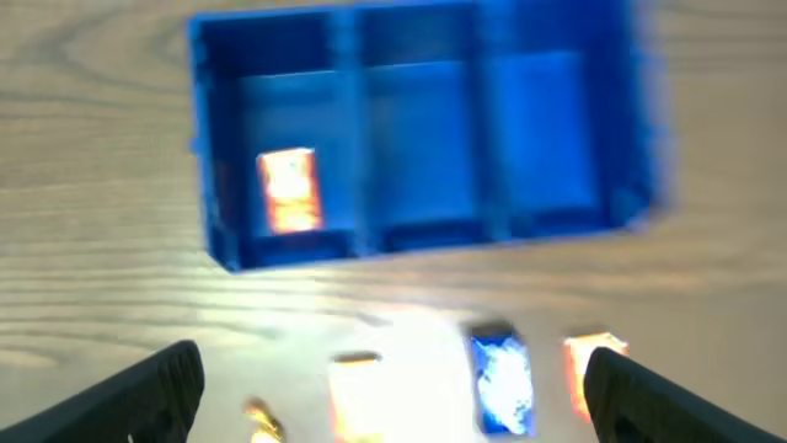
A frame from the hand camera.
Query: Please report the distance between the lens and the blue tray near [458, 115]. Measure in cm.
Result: 33.8 centimetres
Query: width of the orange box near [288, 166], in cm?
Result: 4.1 centimetres
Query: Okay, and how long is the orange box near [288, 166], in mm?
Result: 63 millimetres
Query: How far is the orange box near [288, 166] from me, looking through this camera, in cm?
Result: 30.6 centimetres
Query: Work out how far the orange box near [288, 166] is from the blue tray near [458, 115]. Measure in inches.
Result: 5.8 inches
